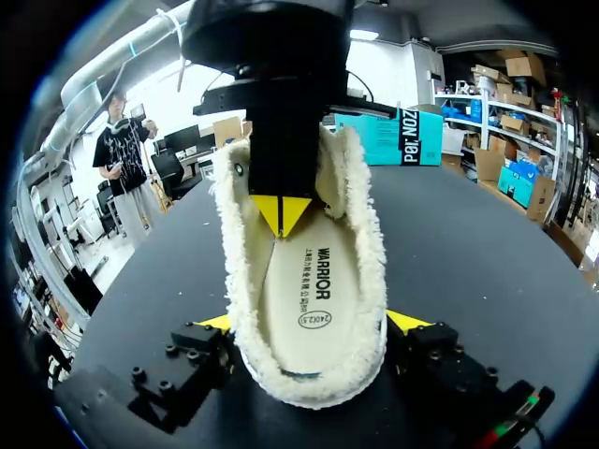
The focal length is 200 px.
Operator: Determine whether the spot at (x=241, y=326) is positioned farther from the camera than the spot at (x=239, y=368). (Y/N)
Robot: N.
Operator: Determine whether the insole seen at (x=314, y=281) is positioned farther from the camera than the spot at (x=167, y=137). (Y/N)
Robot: N.
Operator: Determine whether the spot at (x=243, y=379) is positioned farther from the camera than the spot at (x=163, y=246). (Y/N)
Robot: N.
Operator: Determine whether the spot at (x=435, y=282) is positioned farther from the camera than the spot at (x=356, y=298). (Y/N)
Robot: Y.
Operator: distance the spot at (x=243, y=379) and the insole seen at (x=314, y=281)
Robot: Estimated: 7.4 centimeters.
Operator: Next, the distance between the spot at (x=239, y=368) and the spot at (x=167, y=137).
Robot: About 303.3 centimeters apart.
